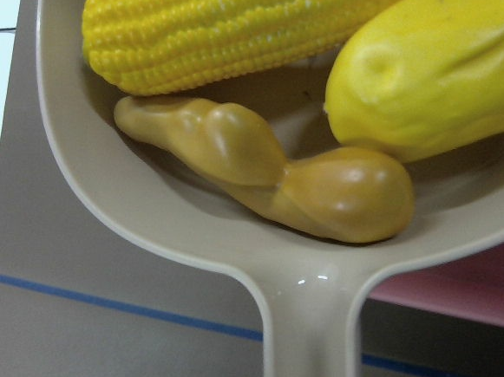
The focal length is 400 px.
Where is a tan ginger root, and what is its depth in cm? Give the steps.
Pixel: (278, 176)
Edges: (114, 114), (412, 216)
Size in pixels = √((412 - 114)² + (216 - 114)²) = 315 px
Physical size ≈ 12.2 cm
Distance = focal length · physical size / size in pixels = 400 · 12.2 / 315 = 15.5 cm
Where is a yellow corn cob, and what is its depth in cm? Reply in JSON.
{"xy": [244, 24], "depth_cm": 13.7}
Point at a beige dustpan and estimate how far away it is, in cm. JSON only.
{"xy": [155, 227], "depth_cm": 14.0}
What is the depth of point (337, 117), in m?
0.136
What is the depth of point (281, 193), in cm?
14.4
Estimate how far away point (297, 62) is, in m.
0.183
